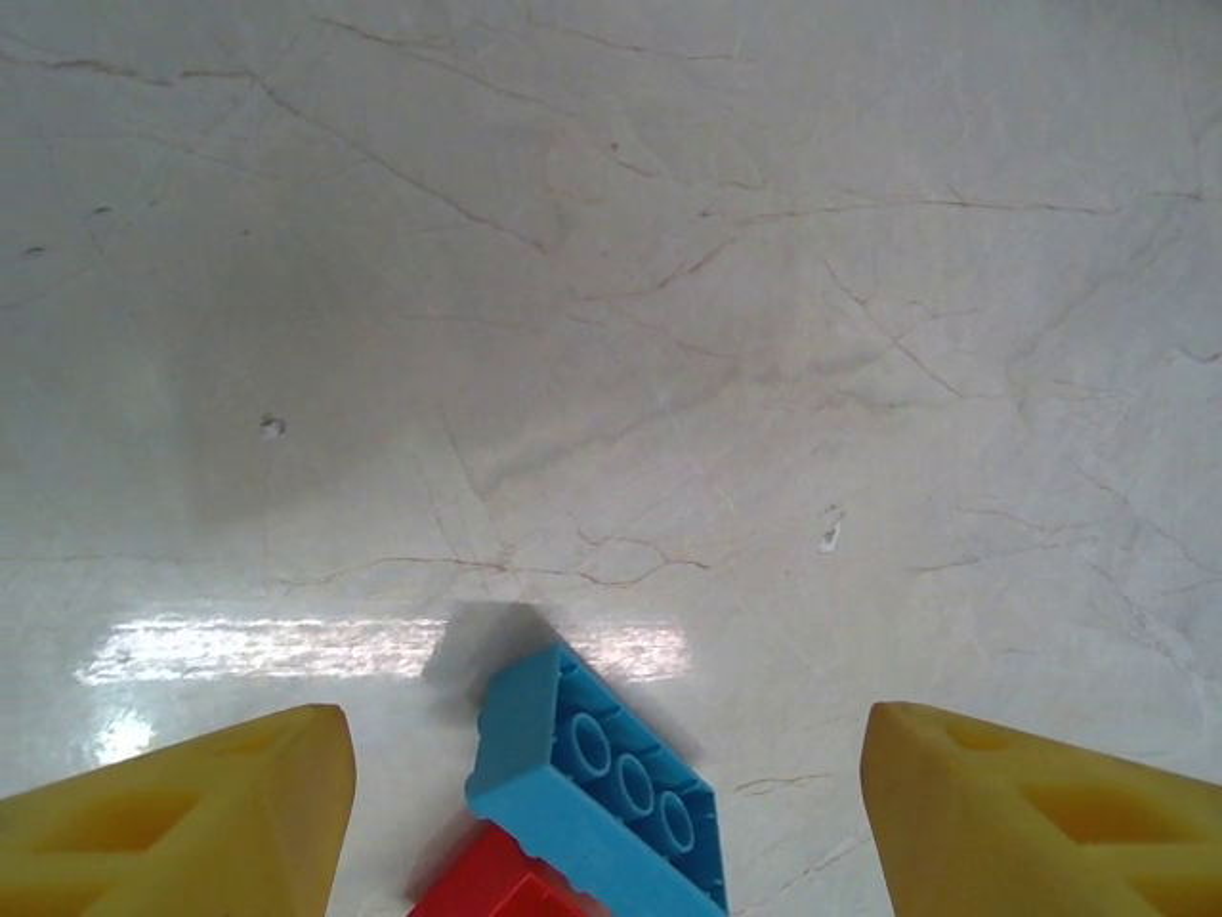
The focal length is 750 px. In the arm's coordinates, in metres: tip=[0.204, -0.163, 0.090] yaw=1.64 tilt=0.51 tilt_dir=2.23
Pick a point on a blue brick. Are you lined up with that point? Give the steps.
Blue brick: at (602, 784)
Going straight down, the gripper lands at: (456, 574)
Gap right in the image ≈ 0.023 m
Gap up in the image ≈ -0.042 m
Image right, in the arm's axes = (cos(yaw), sin(yaw)) = (cos(1.64), sin(1.64)) = (-0.069, 0.998)
Image up, in the arm's axes = (-sin(yaw), cos(yaw)) = (-0.998, -0.069)
Move = gap right · image right + gap up · image up = 0.023 · (-0.069, 0.998) + (-0.042) · (-0.998, -0.069) = (0.040, 0.026) m
New position = tip + move = (0.204, -0.163) + (0.040, 0.026) = (0.244, -0.137) m
Length of the move = √(0.040² + 0.026²) = 0.048 m
Lined up (within 0.02 m)? 0.048 ≥ 0.02, so no
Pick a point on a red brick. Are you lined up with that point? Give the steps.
Red brick: at (506, 885)
Going straight down, the gripper lands at: (456, 574)
Gap right in the image ≈ 0.003 m
Gap up in the image ≈ -0.060 m
Image right, in the arm's axes = (cos(yaw), sin(yaw)) = (cos(1.64), sin(1.64)) = (-0.069, 0.998)
Image up, in the arm's axes = (-sin(yaw), cos(yaw)) = (-0.998, -0.069)
Move = gap right · image right + gap up · image up = 0.003 · (-0.069, 0.998) + (-0.060) · (-0.998, -0.069) = (0.060, 0.007) m
New position = tip + move = (0.204, -0.163) + (0.060, 0.007) = (0.264, -0.156) m
Length of the move = √(0.060² + 0.007²) = 0.060 m
Lined up (within 0.02 m)? 0.060 ≥ 0.02, so no
